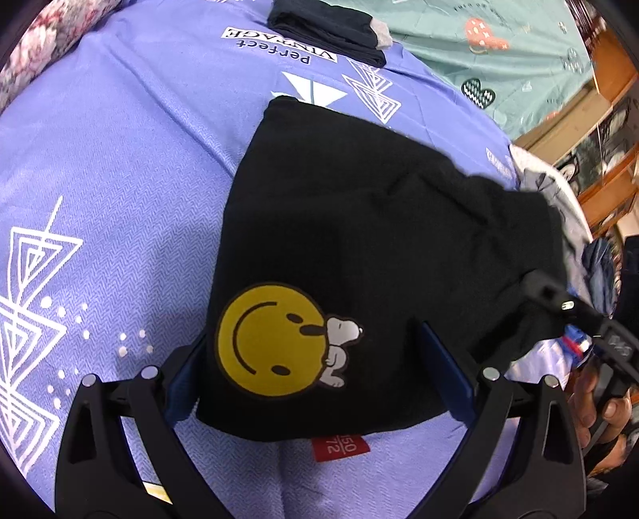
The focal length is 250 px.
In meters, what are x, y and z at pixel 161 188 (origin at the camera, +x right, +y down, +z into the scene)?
(-0.101, -0.043, 0.131)

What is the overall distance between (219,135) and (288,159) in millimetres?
73

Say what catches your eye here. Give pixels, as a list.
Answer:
- pants [359, 239]
- dark folded garment [328, 28]
- purple bedsheet [100, 159]
- red size tag [340, 446]

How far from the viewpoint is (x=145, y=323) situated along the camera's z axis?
9.9cm

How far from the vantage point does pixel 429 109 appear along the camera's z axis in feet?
1.203

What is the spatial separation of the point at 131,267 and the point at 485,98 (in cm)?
95.6

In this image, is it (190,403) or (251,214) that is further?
(251,214)

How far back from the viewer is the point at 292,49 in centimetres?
24.6

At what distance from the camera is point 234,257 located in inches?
4.00

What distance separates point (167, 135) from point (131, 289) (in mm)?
119

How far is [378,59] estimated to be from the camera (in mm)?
332

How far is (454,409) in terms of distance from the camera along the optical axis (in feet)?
0.222

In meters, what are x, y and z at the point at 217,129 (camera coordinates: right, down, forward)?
(-0.081, -0.100, 0.165)

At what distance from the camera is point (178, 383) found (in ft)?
0.216

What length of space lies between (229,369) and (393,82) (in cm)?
45.7

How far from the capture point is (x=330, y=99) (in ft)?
0.826

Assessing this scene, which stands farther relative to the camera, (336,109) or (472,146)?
(472,146)

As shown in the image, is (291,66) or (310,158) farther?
(291,66)
